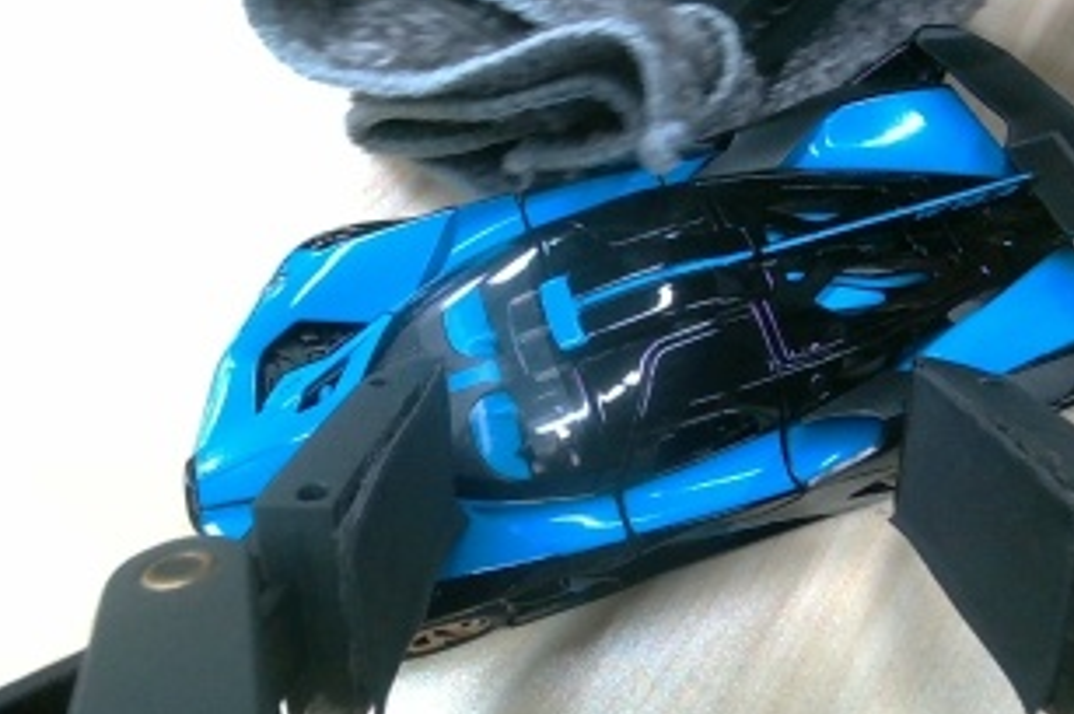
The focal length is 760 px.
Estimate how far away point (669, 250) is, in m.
0.120
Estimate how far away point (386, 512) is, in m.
0.073
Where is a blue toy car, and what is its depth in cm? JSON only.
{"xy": [680, 320], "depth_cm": 11.5}
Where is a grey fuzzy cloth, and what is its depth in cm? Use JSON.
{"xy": [530, 68], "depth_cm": 11.9}
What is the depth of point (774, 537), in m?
0.126
